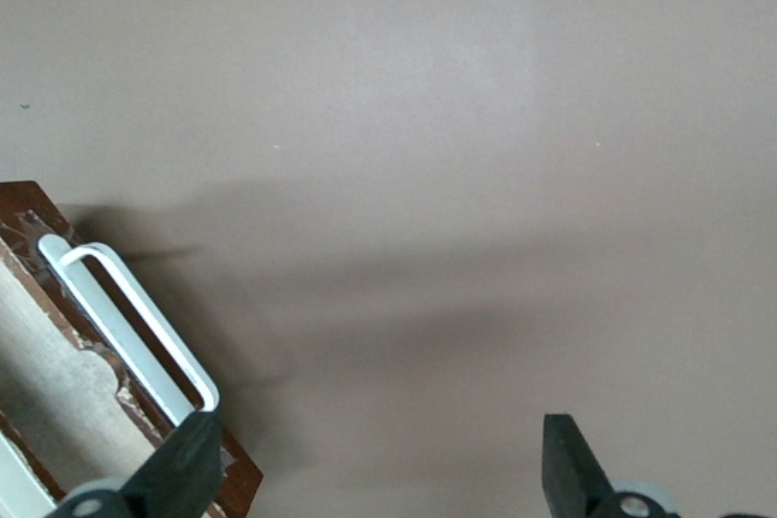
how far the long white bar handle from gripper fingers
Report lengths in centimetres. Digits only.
37.6

